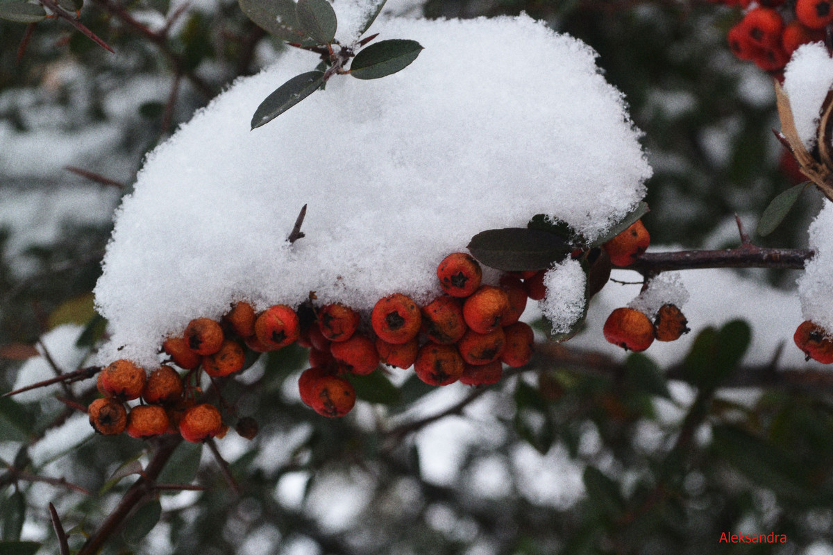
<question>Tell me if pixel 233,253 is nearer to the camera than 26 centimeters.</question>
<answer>yes</answer>
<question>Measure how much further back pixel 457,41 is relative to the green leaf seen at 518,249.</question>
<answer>~2.5 centimeters</answer>
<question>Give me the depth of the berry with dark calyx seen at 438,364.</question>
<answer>~11.5 centimeters</answer>
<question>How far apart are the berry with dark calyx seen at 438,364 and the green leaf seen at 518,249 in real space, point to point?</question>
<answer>~2.0 centimeters</answer>
